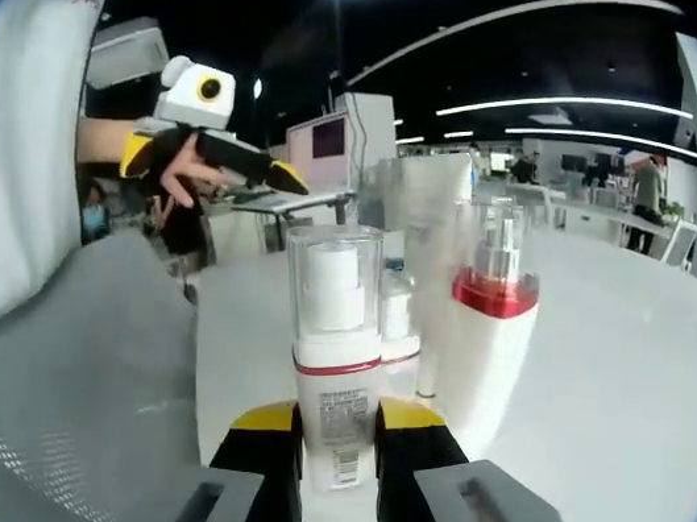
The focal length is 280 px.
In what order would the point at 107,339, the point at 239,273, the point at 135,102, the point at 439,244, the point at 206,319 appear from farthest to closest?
1. the point at 135,102
2. the point at 239,273
3. the point at 206,319
4. the point at 107,339
5. the point at 439,244

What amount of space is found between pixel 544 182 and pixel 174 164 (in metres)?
5.268

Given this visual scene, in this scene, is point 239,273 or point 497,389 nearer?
point 497,389

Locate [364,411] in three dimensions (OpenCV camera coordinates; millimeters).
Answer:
(6, 53, 89)

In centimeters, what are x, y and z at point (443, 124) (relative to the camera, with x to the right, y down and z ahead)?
(183.8, -266.3, 475.1)

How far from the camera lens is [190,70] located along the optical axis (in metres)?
0.193

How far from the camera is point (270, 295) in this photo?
0.449m

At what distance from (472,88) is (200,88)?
5253mm

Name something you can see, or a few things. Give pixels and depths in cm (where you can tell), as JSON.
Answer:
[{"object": "white tube", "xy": [428, 247], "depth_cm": 15.1}, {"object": "small white bottle", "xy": [395, 326], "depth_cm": 13.3}, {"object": "white tabletop", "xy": [621, 398]}, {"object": "red-collared spray bottle", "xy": [489, 347], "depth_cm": 10.8}]

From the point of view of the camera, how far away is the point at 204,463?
0.474 feet

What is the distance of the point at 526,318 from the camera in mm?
104

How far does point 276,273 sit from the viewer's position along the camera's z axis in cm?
56.1

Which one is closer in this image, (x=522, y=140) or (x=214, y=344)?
(x=214, y=344)

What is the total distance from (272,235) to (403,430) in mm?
1974

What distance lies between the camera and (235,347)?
0.993ft

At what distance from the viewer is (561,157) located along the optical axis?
346.4 cm

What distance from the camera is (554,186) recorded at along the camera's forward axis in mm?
3725

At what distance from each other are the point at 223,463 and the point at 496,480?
7.3 cm
